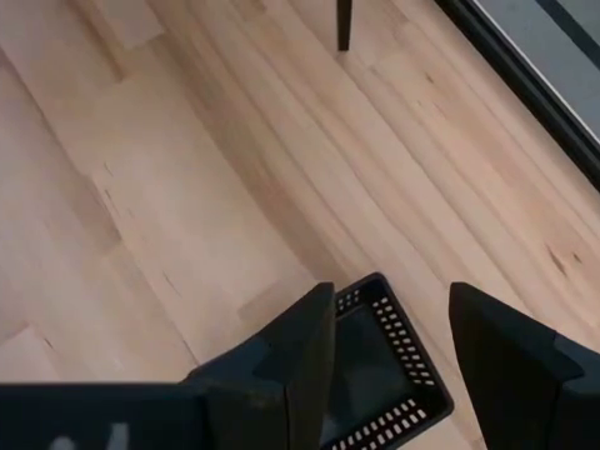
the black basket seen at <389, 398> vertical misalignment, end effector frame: down by 0.19 meters
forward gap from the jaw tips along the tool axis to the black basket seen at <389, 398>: 0.16 meters
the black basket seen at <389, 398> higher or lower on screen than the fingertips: lower
